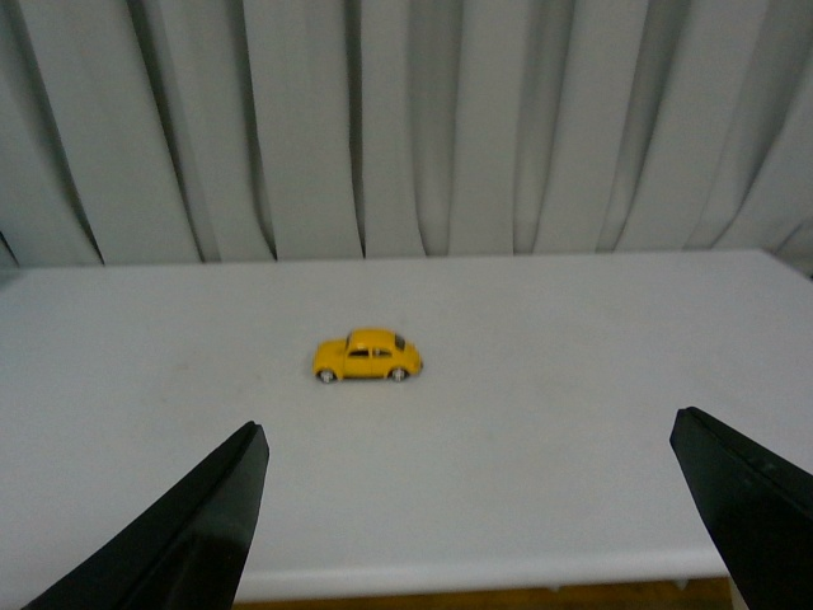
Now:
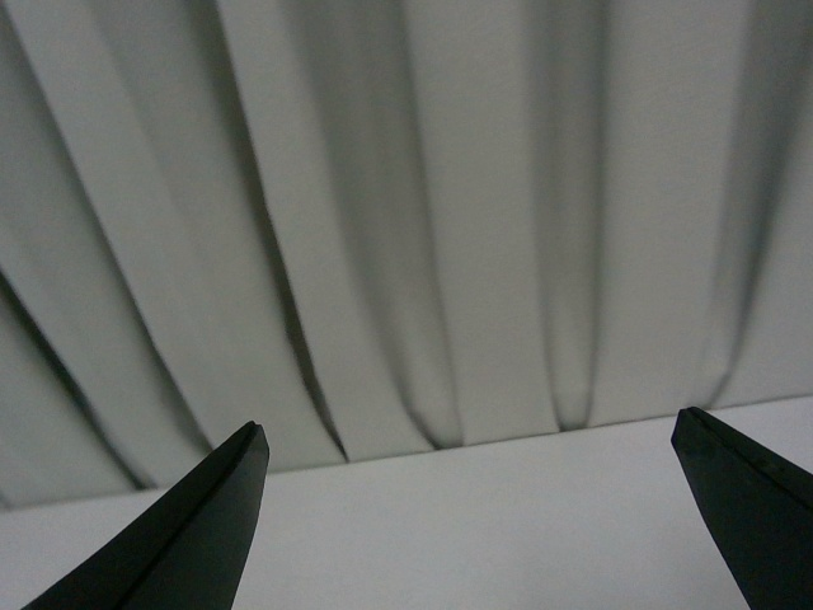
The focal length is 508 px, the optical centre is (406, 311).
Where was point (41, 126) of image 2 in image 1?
out of view
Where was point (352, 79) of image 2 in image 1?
out of view
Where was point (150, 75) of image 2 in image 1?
out of view
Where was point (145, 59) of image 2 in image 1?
out of view
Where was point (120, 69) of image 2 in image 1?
out of view
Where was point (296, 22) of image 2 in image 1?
out of view
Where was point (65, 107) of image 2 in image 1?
out of view
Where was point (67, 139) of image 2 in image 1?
out of view
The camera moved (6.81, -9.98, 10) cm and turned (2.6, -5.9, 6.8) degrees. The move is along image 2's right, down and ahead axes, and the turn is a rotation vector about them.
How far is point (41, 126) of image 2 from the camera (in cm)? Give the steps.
Match in image 1: out of view, so can't triangulate
Depth by eye ≈ 33.7 cm
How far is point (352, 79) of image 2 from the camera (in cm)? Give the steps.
Match in image 1: out of view, so can't triangulate
Depth by eye ≈ 32.4 cm
